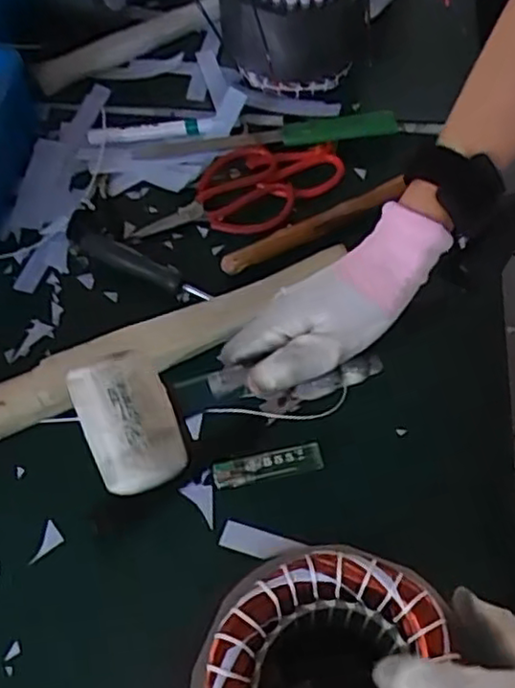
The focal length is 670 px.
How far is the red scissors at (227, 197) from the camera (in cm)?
65.3
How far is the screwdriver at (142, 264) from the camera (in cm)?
62.6
